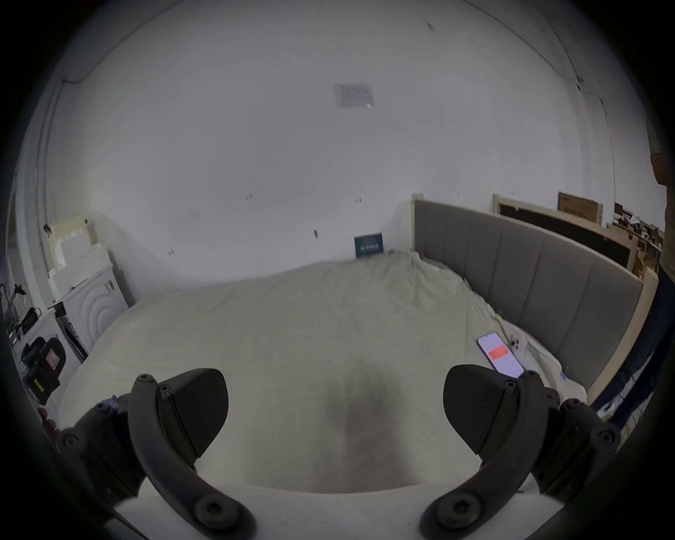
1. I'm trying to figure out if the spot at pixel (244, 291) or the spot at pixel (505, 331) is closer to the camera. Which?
spot at pixel (505, 331)
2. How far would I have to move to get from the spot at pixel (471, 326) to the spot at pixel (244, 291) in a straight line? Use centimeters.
100.7
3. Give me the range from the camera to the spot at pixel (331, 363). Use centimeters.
50.3
